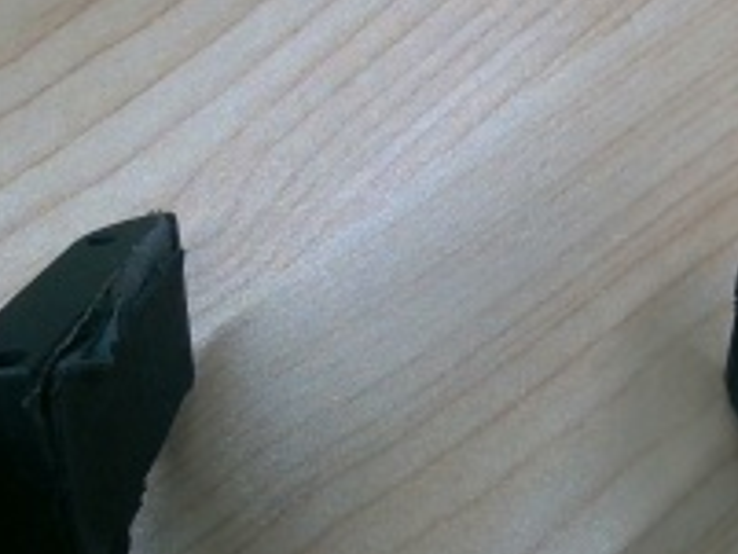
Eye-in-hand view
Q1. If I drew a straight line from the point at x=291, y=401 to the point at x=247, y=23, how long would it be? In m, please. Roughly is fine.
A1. I get 0.06 m.

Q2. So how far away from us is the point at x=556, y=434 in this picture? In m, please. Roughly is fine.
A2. Looks like 0.10 m.

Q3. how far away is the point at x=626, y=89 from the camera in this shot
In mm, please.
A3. Roughly 121 mm from the viewpoint.

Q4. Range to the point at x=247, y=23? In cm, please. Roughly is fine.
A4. Roughly 13 cm.

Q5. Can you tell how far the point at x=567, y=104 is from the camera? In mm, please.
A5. About 120 mm from the camera.

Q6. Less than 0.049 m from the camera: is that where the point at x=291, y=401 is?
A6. no

